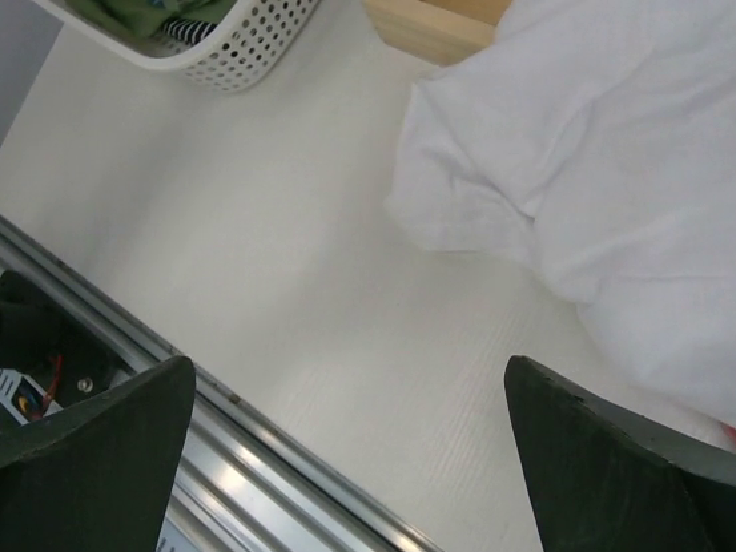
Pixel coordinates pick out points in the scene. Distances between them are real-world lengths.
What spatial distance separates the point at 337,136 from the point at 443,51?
10.6 centimetres

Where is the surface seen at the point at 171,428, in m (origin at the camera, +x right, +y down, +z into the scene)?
(-0.049, 0.038, 0.127)

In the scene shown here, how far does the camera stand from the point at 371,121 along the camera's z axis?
424mm

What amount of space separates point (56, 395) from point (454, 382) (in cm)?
37.6

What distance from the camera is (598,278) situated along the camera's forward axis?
26.1cm

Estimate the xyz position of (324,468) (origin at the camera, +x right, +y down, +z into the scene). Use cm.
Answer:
(-3.2, 14.2, 37.9)

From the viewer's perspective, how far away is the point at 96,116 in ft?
1.832

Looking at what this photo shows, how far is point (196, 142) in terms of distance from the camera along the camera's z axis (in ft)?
1.619

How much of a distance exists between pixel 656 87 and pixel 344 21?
28.7 centimetres

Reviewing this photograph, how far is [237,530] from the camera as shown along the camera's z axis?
39.4 centimetres

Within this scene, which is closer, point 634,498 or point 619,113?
point 634,498

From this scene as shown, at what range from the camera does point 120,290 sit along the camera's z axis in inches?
19.35

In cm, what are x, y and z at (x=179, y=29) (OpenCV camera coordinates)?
(-17.2, -22.4, 47.5)

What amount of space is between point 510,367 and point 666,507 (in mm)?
75

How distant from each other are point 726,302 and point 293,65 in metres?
0.383

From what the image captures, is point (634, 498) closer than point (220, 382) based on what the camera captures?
Yes

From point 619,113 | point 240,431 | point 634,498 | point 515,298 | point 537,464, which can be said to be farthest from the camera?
point 240,431

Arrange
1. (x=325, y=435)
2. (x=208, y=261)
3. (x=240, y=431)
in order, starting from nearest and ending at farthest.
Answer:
(x=325, y=435) → (x=240, y=431) → (x=208, y=261)

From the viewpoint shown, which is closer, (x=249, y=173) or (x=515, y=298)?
(x=515, y=298)

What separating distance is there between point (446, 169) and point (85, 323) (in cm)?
37.0

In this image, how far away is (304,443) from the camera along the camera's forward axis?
1.277ft

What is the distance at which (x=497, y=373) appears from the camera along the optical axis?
34.7cm

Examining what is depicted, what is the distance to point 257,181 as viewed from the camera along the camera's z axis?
456 millimetres
